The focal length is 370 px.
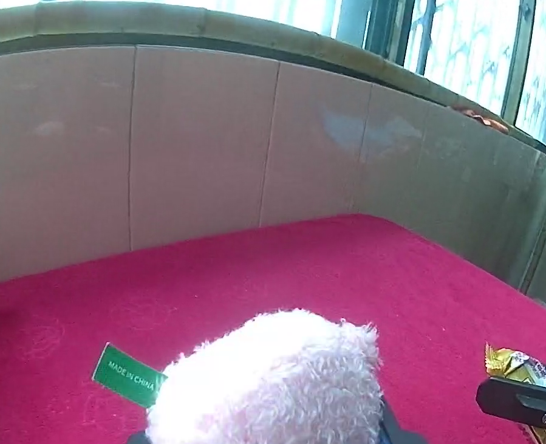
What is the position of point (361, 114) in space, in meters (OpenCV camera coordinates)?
(0.146, -0.187, 0.607)

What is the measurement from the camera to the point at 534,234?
5.557ft

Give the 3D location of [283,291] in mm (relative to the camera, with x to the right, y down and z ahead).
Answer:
(11, 75, 398)

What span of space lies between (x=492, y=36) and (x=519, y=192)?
653 mm

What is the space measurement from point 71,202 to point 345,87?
0.43 meters

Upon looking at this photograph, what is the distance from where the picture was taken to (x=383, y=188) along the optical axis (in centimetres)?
71.3

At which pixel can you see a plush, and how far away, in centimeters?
[265, 437], 6.8 centimeters

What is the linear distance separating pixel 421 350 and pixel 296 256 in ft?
0.69

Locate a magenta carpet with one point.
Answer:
(283,285)

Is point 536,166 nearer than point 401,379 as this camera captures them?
No

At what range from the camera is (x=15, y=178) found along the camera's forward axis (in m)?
0.33

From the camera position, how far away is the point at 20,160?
1.078ft

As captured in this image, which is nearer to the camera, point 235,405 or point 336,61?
point 235,405

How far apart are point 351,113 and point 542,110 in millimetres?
1613

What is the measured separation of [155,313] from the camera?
1.100 feet

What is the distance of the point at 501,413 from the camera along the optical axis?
0.417 ft

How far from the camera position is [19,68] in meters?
0.29

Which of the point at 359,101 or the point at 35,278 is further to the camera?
the point at 359,101

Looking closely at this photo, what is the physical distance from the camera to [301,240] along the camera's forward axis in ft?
1.75
